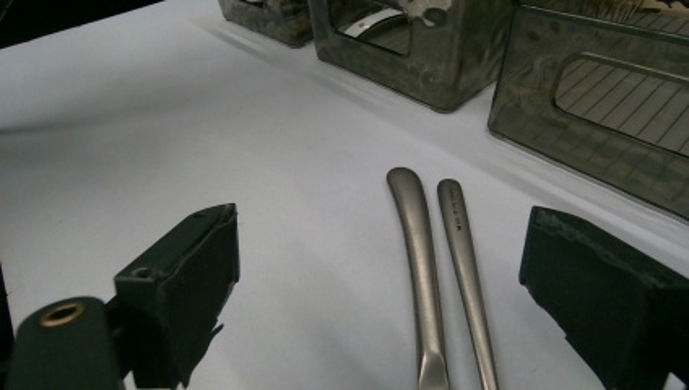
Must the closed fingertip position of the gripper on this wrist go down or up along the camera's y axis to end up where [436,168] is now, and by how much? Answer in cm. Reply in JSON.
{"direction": "up", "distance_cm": 2.2}

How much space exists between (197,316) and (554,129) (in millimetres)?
193

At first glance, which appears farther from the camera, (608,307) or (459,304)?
(459,304)

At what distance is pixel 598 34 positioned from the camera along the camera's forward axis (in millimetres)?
151

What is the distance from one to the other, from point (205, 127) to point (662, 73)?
26.3 centimetres

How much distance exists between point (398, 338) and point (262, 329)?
0.06 m

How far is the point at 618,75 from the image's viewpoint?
0.25m

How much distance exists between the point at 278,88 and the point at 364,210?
0.16 metres

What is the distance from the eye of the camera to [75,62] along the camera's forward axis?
386mm

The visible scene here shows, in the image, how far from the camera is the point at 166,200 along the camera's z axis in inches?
8.45

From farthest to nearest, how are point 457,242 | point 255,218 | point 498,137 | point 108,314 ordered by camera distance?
point 498,137
point 255,218
point 457,242
point 108,314

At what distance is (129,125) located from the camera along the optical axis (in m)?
0.28

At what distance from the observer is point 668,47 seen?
5.36 inches

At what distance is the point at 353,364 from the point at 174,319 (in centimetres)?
9.2

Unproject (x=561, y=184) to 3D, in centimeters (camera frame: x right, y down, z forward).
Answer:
(11.6, -0.6, 18.8)

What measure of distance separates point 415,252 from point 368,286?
0.03 meters

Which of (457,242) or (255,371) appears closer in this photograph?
(255,371)

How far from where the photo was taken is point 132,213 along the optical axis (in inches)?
8.26

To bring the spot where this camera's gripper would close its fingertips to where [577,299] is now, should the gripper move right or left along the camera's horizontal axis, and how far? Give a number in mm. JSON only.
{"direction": "right", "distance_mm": 42}

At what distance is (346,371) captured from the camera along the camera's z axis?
0.14 metres

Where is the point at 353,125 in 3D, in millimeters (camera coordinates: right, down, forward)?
(6, -48, 245)

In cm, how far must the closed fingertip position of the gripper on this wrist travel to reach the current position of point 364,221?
7.3

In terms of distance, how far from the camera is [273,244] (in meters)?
0.18

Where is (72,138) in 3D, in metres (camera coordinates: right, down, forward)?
(-0.215, -0.044, 0.277)

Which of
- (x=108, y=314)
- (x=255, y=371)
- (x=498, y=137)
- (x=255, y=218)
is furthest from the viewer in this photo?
(x=498, y=137)

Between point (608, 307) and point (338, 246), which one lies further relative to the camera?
point (338, 246)

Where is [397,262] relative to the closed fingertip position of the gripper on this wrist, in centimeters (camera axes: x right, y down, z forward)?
(1.6, 2.5, 5.4)
